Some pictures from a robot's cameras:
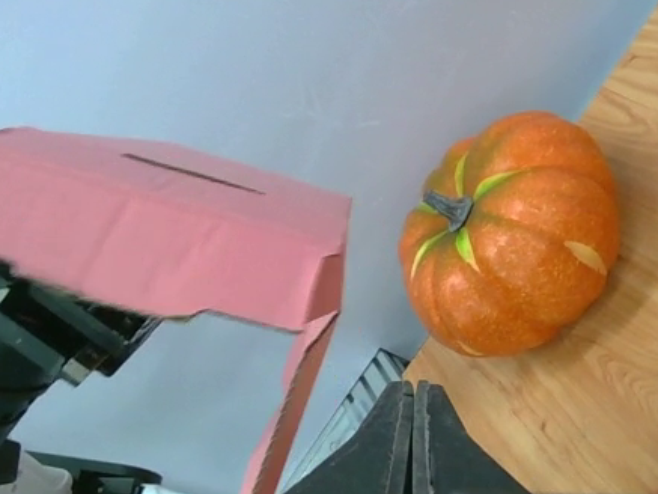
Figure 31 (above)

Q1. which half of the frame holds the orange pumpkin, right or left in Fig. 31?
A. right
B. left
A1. A.

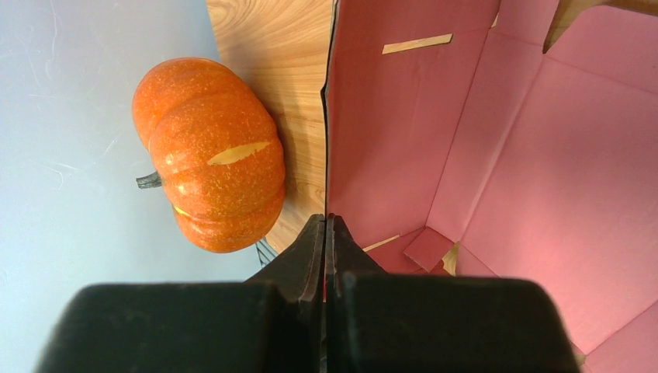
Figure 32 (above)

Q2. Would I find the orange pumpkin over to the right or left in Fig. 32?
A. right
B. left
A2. B.

